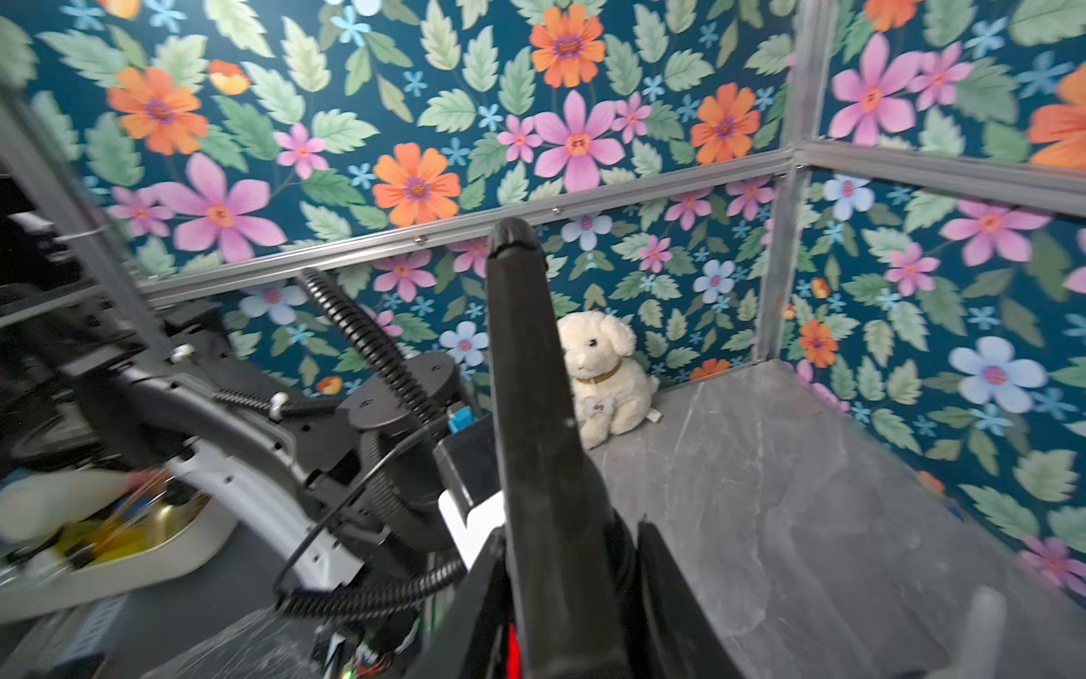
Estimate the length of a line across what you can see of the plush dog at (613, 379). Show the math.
Actual size ≈ 21.1 cm
Edge pixels: (599, 311), (624, 432)
Size in pixels = √((624 − 599)² + (432 − 311)²) = 124 px
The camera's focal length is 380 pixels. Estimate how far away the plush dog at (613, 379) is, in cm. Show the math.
Depth = focal length × actual size ÷ size in pixels = 380 × 21.1 ÷ 124 = 64.7 cm
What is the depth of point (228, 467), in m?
0.338
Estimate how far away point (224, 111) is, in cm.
46.6
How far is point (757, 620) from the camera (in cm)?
45.2
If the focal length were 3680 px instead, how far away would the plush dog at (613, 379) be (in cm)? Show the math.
Depth = focal length × actual size ÷ size in pixels = 3680 × 21.1 ÷ 124 = 626.2 cm
